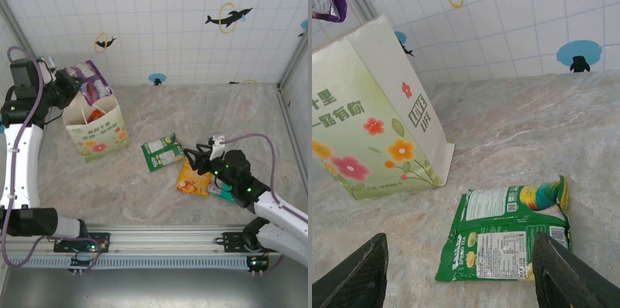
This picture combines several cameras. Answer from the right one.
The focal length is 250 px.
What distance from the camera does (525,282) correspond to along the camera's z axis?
0.890 feet

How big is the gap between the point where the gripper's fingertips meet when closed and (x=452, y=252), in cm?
24.3

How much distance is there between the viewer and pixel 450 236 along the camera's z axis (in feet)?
1.14

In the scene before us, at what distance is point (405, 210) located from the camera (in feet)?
1.40

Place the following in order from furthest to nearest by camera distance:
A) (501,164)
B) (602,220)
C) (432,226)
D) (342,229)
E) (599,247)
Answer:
(342,229) → (501,164) → (432,226) → (602,220) → (599,247)

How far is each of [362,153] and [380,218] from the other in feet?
0.41

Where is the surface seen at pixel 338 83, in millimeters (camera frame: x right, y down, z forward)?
(-160, -89, 306)

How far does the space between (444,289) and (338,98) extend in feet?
0.90

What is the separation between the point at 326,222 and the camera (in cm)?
48.8

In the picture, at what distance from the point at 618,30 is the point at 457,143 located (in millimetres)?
368

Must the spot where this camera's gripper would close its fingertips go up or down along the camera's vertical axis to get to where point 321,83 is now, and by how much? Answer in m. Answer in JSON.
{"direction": "up", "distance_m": 0.124}

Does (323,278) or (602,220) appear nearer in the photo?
(323,278)

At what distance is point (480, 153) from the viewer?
0.46 m

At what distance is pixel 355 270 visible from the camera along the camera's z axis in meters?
0.07

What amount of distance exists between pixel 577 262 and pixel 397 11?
812 mm

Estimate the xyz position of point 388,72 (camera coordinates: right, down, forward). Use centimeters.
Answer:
(-10.8, -11.2, 34.2)

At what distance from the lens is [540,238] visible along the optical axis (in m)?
0.09

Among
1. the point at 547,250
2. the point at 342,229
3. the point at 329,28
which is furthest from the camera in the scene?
the point at 329,28

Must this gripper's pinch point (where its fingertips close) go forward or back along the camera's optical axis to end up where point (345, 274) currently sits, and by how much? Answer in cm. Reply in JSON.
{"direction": "back", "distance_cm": 3.3}

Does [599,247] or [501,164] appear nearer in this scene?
[599,247]

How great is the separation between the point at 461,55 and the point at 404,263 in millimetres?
566

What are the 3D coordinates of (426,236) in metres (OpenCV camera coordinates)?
(-0.058, 0.122, 0.367)

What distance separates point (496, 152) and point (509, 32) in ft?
1.04

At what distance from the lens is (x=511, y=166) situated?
1.341 feet

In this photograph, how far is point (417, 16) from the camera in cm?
68.9

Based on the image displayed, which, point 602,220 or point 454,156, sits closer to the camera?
point 602,220

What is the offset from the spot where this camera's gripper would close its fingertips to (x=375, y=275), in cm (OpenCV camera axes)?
(-2.8, 0.5, -1.4)
